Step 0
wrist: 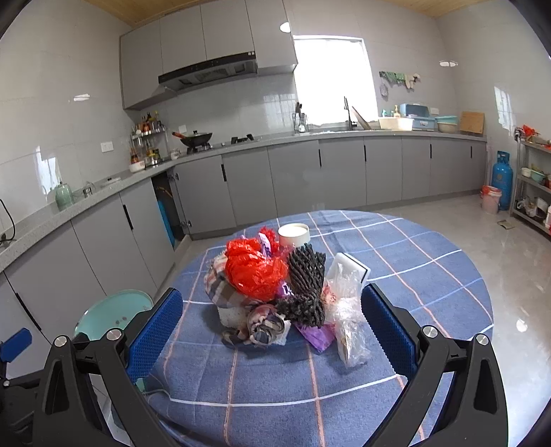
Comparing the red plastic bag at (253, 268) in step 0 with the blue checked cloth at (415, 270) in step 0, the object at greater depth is the blue checked cloth.
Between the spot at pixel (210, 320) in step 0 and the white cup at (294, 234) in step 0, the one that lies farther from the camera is the white cup at (294, 234) in step 0.
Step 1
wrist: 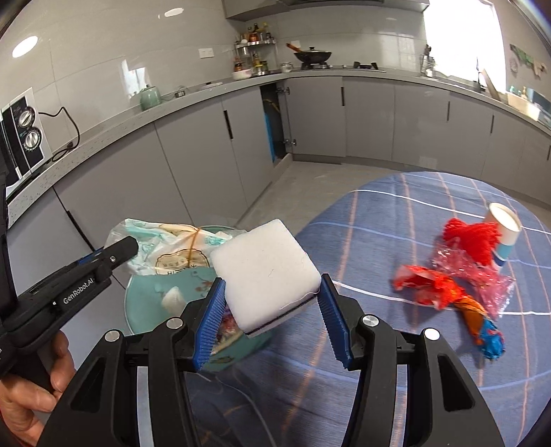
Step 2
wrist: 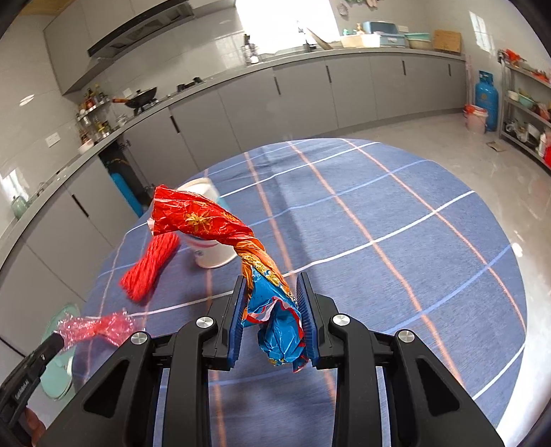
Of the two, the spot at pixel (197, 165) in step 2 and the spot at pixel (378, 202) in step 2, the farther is the spot at pixel (197, 165) in step 2.
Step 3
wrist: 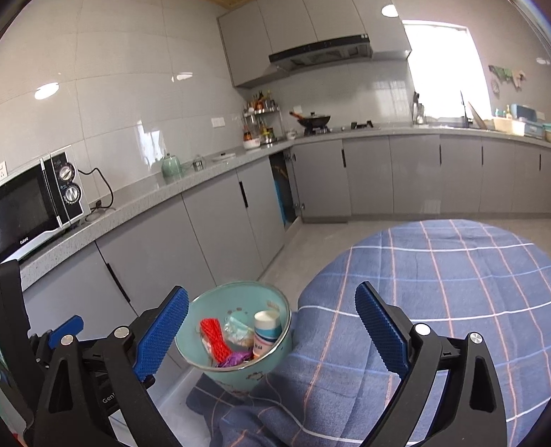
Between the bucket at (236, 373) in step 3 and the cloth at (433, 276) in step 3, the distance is 14 inches.
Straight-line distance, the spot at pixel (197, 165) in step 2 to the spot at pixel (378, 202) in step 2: 66 inches.
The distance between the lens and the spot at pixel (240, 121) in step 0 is 83 inches.
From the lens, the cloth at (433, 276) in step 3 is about 12 inches away.
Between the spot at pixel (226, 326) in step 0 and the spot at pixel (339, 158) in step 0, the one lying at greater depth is the spot at pixel (339, 158) in step 0.
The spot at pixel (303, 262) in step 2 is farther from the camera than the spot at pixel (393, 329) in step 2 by 3 inches.
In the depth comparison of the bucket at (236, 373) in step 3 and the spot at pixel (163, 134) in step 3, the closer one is the bucket at (236, 373) in step 3.
